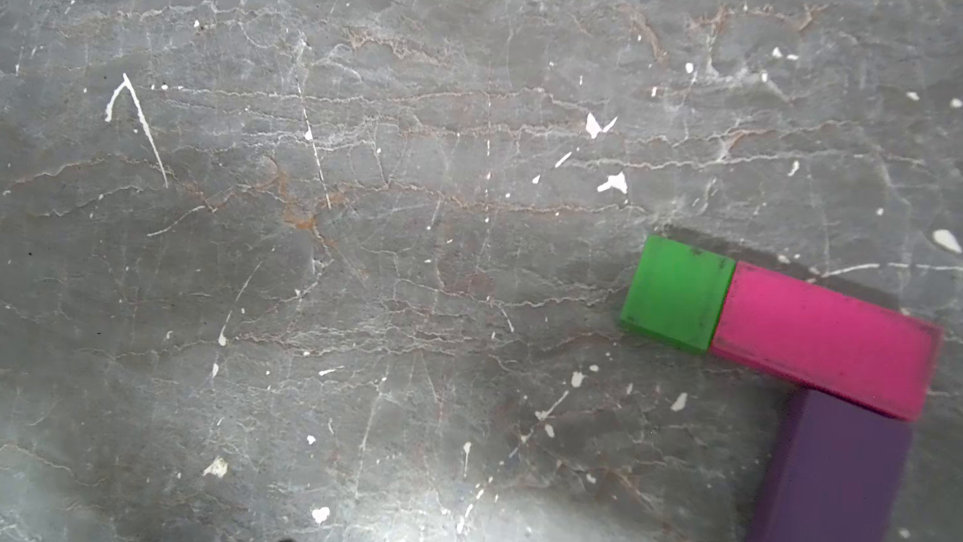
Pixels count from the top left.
Q: Need depth of the small green block seen at [682, 277] from the camera. Use millimetres. No need to be exact.
A: 147 mm.
Q: Would the pink cube seen at [791, 329] make it through a 10 mm-wide passage? Answer yes or no.
A: No.
Q: Can you estimate how wide the small green block seen at [682, 277] actually is in millimetres? No need to be exact.
A: 29 mm.
